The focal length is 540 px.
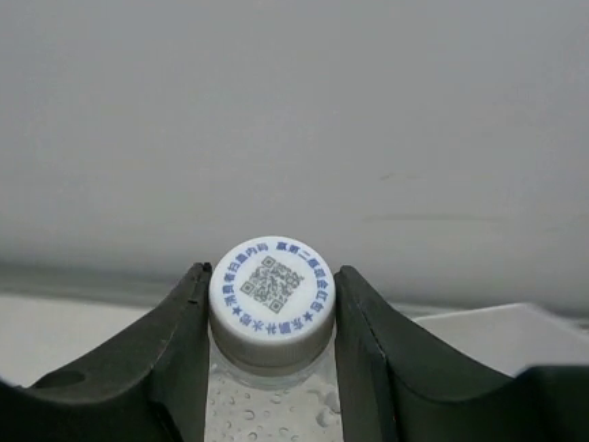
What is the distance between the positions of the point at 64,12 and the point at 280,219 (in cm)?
36.8

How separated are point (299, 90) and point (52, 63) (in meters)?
0.308

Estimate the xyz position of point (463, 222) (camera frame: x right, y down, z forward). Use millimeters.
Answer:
(210, 1, 671)

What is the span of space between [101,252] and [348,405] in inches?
33.22

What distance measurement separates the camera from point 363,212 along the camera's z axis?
27.40 inches

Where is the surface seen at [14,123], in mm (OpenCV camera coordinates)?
(-386, -135, 720)

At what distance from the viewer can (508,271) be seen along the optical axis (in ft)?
2.344

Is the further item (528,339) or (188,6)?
(188,6)

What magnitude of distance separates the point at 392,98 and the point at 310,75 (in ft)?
0.298

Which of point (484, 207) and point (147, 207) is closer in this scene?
point (484, 207)

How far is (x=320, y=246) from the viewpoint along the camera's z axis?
29.98 inches

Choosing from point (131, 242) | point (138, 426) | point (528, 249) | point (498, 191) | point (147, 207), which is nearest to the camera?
point (138, 426)

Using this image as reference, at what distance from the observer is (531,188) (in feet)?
2.010

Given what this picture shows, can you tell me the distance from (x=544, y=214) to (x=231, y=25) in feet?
1.376

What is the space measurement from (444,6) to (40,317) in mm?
751

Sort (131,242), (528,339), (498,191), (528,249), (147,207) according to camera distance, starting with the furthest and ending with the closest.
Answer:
(131,242), (147,207), (528,249), (498,191), (528,339)

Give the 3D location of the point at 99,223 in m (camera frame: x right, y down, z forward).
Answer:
(-0.306, 0.004, 0.835)

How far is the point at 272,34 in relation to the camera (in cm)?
54.6

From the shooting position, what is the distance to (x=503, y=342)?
428 mm

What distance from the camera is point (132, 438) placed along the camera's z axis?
0.203 ft

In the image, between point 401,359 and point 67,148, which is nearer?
point 401,359

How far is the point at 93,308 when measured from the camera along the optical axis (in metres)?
0.855

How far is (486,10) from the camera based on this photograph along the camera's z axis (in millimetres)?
483
